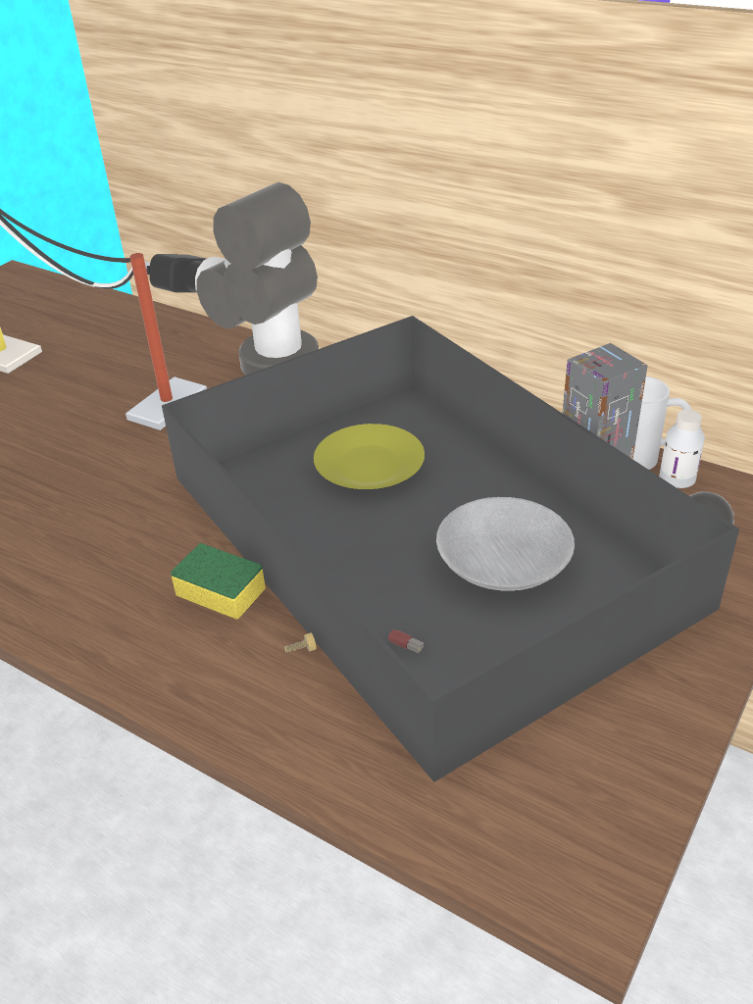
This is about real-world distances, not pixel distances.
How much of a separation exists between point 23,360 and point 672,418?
1.09 metres

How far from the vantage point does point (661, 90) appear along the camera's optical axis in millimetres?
1361

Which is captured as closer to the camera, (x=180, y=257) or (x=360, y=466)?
(x=360, y=466)

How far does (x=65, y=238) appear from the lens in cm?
342.0

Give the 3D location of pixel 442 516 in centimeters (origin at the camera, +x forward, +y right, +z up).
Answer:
(123.6, 8.5, -1.8)

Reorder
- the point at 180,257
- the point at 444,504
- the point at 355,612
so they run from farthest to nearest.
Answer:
1. the point at 180,257
2. the point at 444,504
3. the point at 355,612

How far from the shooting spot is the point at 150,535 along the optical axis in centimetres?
123.4

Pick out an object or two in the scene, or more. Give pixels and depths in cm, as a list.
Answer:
- plate (369, 456): 133.7 cm
- sponge (219, 580): 110.5 cm

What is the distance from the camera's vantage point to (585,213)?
1.52 metres

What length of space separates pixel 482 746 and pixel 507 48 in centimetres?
105.4

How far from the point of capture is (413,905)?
1.76m

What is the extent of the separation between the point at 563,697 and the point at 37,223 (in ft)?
9.64

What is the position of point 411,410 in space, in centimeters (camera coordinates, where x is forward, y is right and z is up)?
(143.0, 5.2, 13.6)

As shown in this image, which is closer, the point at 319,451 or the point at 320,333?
the point at 319,451

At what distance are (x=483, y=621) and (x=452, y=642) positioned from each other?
49 mm

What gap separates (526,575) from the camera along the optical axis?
3.736 ft

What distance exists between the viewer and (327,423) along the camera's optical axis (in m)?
1.41

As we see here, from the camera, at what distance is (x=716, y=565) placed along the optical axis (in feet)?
3.38
